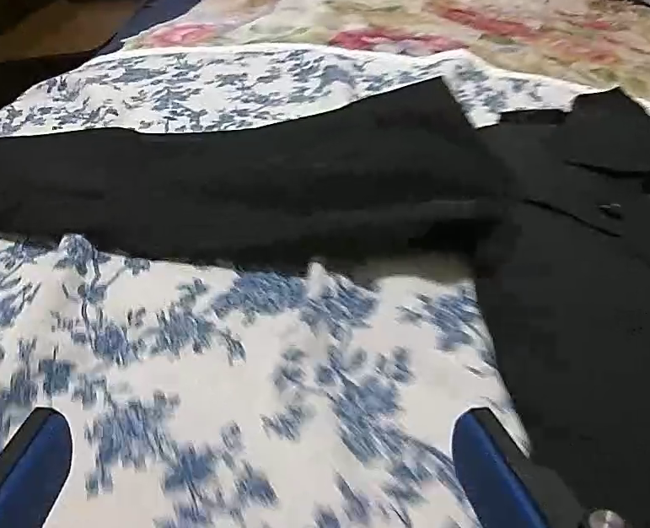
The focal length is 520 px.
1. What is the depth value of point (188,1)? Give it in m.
0.896
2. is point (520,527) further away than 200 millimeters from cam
No
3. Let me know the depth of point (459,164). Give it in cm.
31.2
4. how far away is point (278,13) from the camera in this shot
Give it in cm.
77.9
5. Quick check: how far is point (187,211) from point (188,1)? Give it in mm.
784
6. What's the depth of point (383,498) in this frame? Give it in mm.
174
